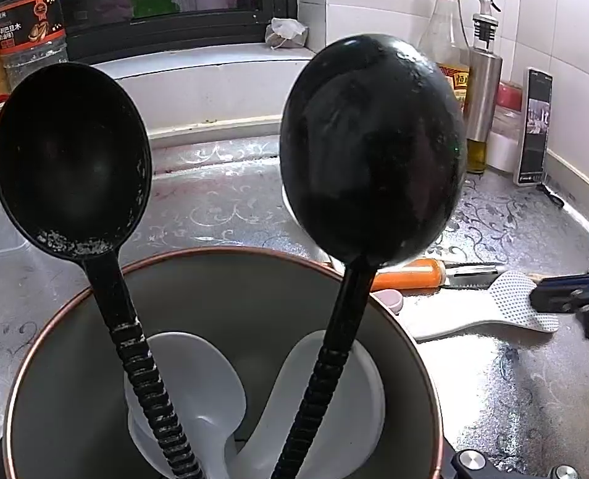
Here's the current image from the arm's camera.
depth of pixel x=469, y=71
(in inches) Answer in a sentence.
Seen from the camera, pixel x=469, y=71 lies at a depth of 16.6 inches.
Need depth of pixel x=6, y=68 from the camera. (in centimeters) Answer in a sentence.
Seen from the camera, pixel x=6, y=68 lies at a depth of 30.0 centimeters.
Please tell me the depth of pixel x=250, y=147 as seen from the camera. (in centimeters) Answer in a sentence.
The range from the camera to pixel x=250, y=147 is 43.4 centimeters.
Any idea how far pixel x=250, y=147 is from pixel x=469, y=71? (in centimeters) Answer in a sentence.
The 3D distance between pixel x=250, y=147 and pixel x=469, y=71 comes to 30.4 centimeters.
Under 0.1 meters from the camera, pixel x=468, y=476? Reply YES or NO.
YES
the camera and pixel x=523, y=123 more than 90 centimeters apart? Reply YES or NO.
NO
